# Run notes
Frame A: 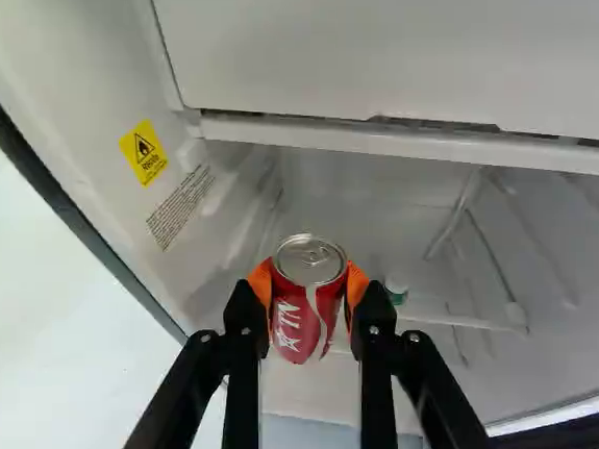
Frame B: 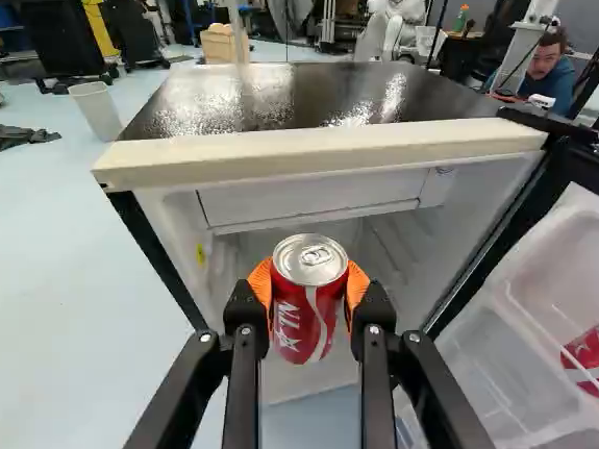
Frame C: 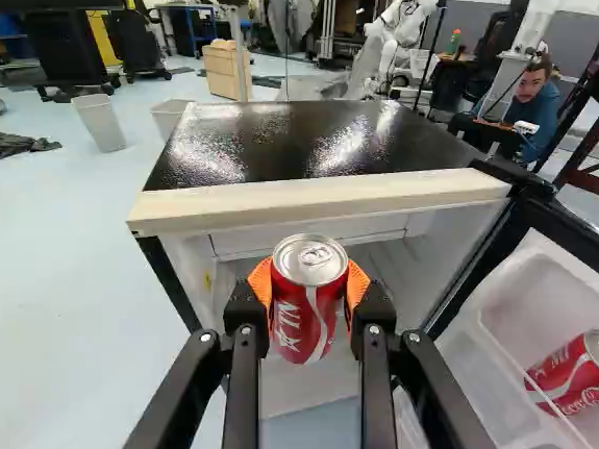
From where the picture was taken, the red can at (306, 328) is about 7.6 in away.
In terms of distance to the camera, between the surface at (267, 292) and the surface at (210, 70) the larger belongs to the surface at (210, 70).
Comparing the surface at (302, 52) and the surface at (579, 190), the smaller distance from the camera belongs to the surface at (579, 190).
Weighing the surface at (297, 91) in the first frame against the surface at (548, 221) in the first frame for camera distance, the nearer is the surface at (297, 91) in the first frame.
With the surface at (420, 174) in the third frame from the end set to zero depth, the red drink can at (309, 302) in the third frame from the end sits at -11.6 in.
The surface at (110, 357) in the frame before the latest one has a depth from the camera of 33.7 in.
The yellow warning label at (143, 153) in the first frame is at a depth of 6.3 in.
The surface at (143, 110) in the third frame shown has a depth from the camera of 120.8 in.
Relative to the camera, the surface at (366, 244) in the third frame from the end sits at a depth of 23.4 in.
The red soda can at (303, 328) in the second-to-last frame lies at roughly 7.5 in from the camera.
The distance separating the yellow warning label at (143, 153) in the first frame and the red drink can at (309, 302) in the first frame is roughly 5.7 in.
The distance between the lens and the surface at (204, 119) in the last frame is 17.7 in.
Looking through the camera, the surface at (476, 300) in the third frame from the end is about 16.3 in away.
